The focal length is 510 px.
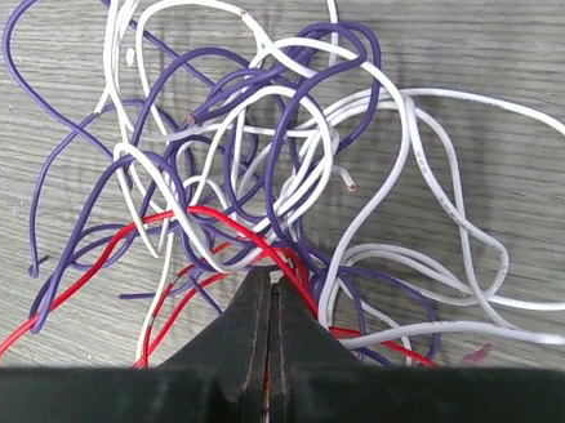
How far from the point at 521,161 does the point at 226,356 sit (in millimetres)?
93

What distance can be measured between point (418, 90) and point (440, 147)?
0.016 metres

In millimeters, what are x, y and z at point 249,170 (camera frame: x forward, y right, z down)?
(157, -10, -13)

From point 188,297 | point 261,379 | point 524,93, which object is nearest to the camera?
point 261,379

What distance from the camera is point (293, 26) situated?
14.9cm

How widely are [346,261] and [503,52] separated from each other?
0.231 ft

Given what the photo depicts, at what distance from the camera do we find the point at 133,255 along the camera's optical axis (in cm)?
19.9

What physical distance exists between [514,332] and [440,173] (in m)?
0.046

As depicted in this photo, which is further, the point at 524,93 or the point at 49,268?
the point at 49,268

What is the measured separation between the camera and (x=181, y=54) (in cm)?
16.8

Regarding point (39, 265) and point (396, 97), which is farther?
point (39, 265)

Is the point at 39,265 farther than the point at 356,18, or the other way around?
the point at 39,265

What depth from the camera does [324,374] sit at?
0.112 ft

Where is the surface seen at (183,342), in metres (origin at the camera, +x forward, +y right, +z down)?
(0.198, -0.039, 0.052)

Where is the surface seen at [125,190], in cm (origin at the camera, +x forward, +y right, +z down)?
(17.0, -5.3, -0.7)

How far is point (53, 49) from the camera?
0.631ft

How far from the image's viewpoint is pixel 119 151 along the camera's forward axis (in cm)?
16.3

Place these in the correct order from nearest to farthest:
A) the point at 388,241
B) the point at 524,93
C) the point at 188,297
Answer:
the point at 524,93
the point at 388,241
the point at 188,297

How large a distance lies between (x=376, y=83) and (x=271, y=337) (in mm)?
71

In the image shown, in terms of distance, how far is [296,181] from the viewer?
0.144 meters

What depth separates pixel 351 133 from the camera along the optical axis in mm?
142

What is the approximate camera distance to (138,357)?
0.659ft

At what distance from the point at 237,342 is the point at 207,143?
88 millimetres
